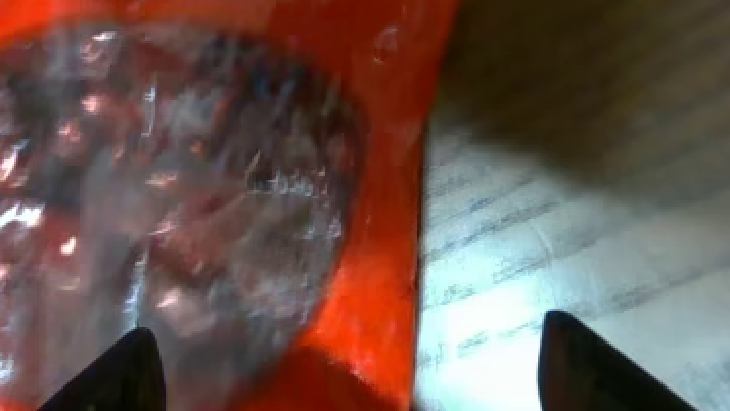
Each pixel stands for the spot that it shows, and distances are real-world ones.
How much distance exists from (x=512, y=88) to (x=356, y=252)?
0.041 metres

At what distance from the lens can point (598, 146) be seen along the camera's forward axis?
118 millimetres

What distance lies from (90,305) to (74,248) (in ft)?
0.035

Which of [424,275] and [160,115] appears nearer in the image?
[160,115]

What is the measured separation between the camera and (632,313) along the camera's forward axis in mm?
128

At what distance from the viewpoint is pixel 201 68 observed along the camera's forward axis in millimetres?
108

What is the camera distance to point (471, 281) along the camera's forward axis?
0.133 m

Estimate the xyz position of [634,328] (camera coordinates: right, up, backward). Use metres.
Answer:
(0.050, -0.023, -0.128)

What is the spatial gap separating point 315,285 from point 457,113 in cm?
4.1

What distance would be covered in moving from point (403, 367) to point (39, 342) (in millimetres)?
69

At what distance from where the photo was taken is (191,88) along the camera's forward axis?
0.109 metres

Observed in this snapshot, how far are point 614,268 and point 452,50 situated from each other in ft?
0.164

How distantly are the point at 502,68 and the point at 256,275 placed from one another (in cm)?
5.7

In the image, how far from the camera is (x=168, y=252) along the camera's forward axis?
0.116 m

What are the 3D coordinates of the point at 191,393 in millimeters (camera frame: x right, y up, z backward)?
(-31, -33, -121)

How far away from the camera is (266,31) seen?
10.6 cm

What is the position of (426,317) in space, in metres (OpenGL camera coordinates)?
(0.012, -0.022, -0.139)

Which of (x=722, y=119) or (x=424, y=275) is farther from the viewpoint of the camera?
(x=424, y=275)

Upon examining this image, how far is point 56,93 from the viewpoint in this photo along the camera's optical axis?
0.368 feet

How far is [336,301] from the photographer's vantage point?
4.89 inches

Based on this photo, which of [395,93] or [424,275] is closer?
[395,93]
